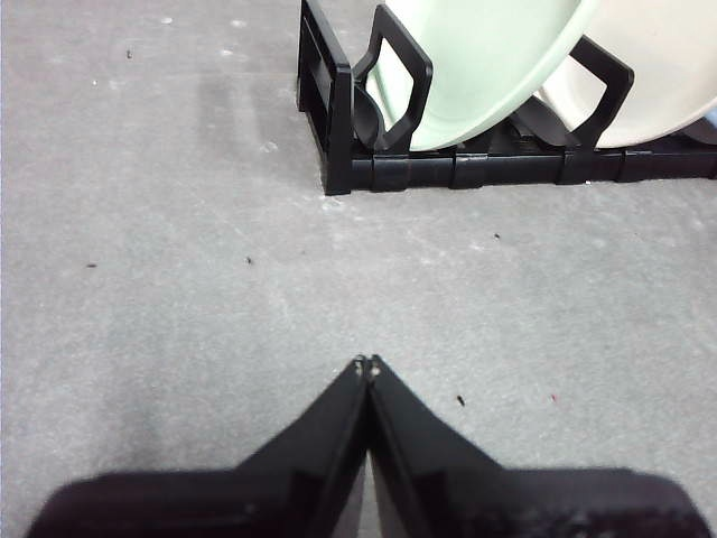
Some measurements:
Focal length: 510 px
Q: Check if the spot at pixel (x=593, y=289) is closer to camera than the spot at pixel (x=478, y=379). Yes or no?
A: No.
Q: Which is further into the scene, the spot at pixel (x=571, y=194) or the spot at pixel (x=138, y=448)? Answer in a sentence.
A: I'd go with the spot at pixel (x=571, y=194).
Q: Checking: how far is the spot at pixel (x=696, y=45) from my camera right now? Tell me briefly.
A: 13.0 inches.
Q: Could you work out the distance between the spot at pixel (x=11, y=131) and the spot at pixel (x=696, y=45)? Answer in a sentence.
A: I'd say 17.1 inches.
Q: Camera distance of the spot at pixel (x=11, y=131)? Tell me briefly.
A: 12.2 inches, roughly.
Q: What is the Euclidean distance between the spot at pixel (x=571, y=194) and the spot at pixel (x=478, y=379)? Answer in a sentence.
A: The distance is about 7.1 inches.
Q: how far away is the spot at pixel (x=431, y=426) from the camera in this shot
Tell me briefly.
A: Looks like 3.6 inches.
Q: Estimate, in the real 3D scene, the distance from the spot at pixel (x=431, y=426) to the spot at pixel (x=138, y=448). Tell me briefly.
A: Around 5.4 inches.
